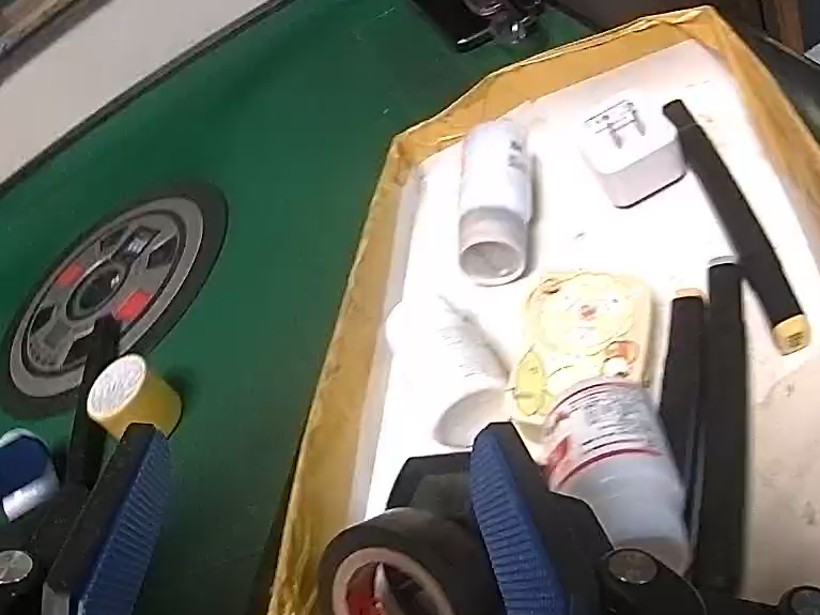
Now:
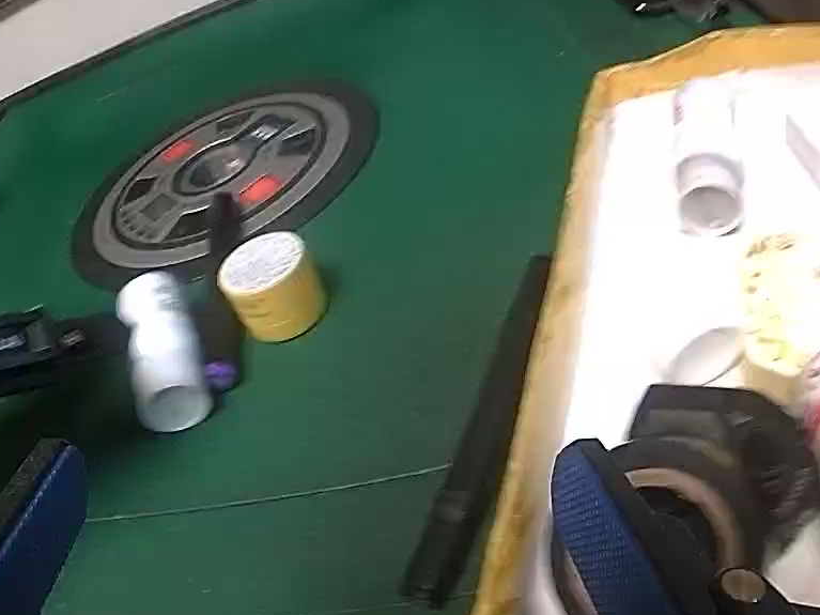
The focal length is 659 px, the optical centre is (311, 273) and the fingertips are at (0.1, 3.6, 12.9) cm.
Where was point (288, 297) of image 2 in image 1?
[138, 415]
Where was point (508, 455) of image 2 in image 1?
[282, 534]
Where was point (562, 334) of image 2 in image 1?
[331, 417]
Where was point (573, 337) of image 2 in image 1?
[356, 414]
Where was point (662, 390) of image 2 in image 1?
[418, 462]
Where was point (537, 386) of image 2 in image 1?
[305, 471]
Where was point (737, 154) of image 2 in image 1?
[517, 197]
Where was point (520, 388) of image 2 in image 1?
[293, 475]
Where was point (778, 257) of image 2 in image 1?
[544, 303]
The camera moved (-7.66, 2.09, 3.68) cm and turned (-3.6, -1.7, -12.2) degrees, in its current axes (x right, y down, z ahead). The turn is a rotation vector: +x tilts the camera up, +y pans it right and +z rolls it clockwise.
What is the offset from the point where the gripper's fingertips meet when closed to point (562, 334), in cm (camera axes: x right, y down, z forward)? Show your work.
Same point in image 1: (331, 417)
Lens distortion: small
Without the rotation = (331, 417) rotated by (3.6, 1.7, 12.2) degrees = (324, 378)
Parallax in x = 324 - 562 = -238 px
Pixels from centre = 324 - 311 = 13 px
Depth = (focal length * move right - pixels from centre * move ahead) / parallax = (659 * (-7.66) - 13 * 3.68) / (-238) = (-5047.94 - 47.84) / (-238) = -5095.78 / (-238) = 21.4 cm
Right of the camera ≈ 8.6 cm
Down from the camera ≈ 2.1 cm
Offset = (right, down, depth) - fingertips = (8.6, 2.1, 21.4) - (0.1, 3.6, 12.9) = (8.5, -1.5, 8.5) cm
Between the fingers? no
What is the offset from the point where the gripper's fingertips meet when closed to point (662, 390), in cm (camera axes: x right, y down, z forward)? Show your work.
Same point in image 1: (418, 462)
Lens distortion: too large to triangulate
Depth ≈ 17.9 cm
Right of the camera ≈ 10.7 cm
Down from the camera ≈ 3.6 cm
Offset = (right, down, depth) - fingertips = (10.7, 3.6, 17.9) - (0.1, 3.6, 12.9) = (10.6, 0.0, 5.0) cm
Between the fingers? no
